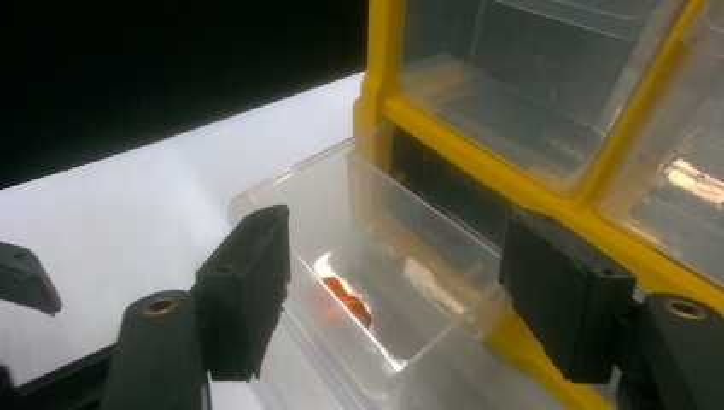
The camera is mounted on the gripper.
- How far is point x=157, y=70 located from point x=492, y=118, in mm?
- 332 mm.
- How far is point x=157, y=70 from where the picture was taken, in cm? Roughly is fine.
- 36 cm.
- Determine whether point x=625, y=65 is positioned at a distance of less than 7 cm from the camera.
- No.
